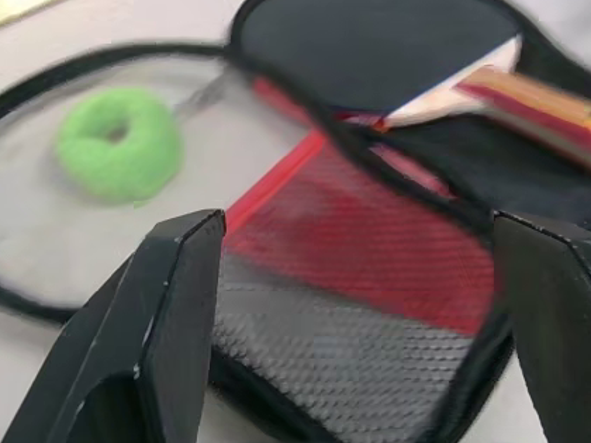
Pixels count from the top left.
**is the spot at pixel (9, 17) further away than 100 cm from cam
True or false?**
false

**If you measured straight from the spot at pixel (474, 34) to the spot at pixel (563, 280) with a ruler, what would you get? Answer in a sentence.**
It comes to 28.5 cm.

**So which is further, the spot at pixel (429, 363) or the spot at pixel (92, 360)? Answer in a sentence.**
It's the spot at pixel (429, 363).

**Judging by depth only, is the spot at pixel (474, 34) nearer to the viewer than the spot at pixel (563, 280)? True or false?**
false

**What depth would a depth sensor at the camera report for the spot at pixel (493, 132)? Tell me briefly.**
Close to 26.8 cm.

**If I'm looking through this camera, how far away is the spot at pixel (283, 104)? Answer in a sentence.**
It's roughly 29.3 cm from the lens.

